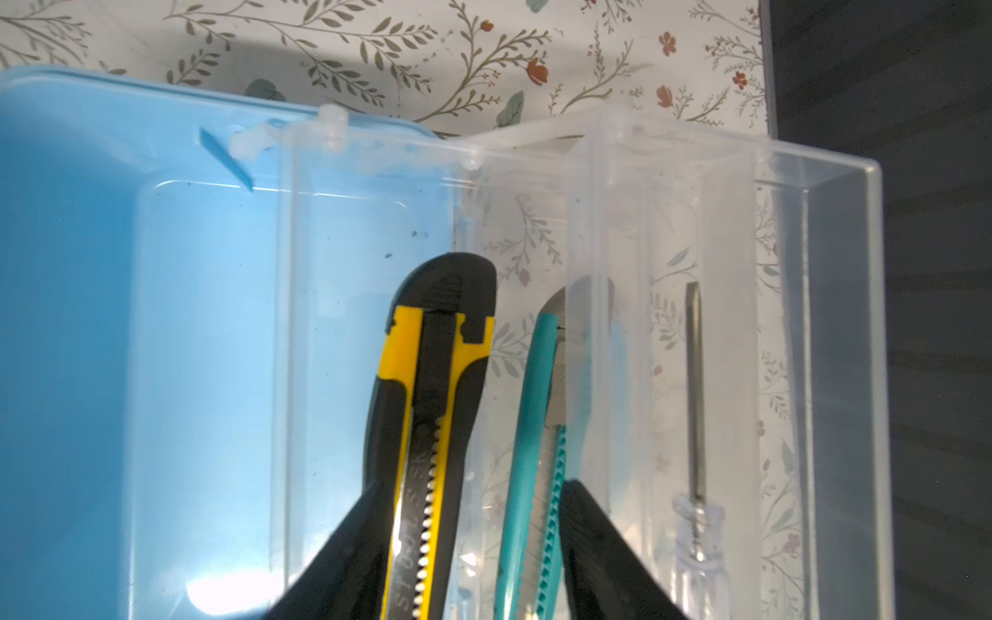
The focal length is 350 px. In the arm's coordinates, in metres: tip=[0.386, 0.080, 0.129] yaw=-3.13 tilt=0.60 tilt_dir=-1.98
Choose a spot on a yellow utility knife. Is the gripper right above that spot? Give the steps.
Yellow utility knife: at (430, 376)
Going straight down, the gripper lands at: (452, 461)
Offset right in the picture ≈ -0.009 m
Offset up in the picture ≈ 0.029 m
Picture right, in the arm's axes = (cos(yaw), sin(yaw)) = (cos(-3.13), sin(-3.13)) = (-1.000, -0.012)
Picture up, in the arm's axes = (-sin(yaw), cos(yaw)) = (0.012, -1.000)
Move = offset right · picture right + offset up · picture up = -0.009 · (-1.000, -0.012) + 0.029 · (0.012, -1.000) = (0.009, -0.029) m
Target = tip + move = (0.386, 0.080) + (0.009, -0.029) = (0.395, 0.051) m
Distance to move = √(0.009² + (-0.029)²) = 0.030 m
Lined up (within 0.02 m)? 0.030 ≥ 0.02, so no
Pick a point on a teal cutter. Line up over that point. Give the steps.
Teal cutter: at (528, 430)
Going straight down, the gripper lands at: (452, 461)
Offset right in the picture ≈ 0.030 m
Offset up in the picture ≈ 0.008 m
Picture right, in the arm's axes = (cos(yaw), sin(yaw)) = (cos(-3.13), sin(-3.13)) = (-1.000, -0.012)
Picture up, in the arm's axes = (-sin(yaw), cos(yaw)) = (0.012, -1.000)
Move = offset right · picture right + offset up · picture up = 0.030 · (-1.000, -0.012) + 0.008 · (0.012, -1.000) = (-0.030, -0.008) m
Target = tip + move = (0.386, 0.080) + (-0.030, -0.008) = (0.356, 0.072) m
Distance to move = √((-0.030)² + (-0.008)²) = 0.031 m
Lined up already (within 0.02 m)? 0.031 ≥ 0.02, so no
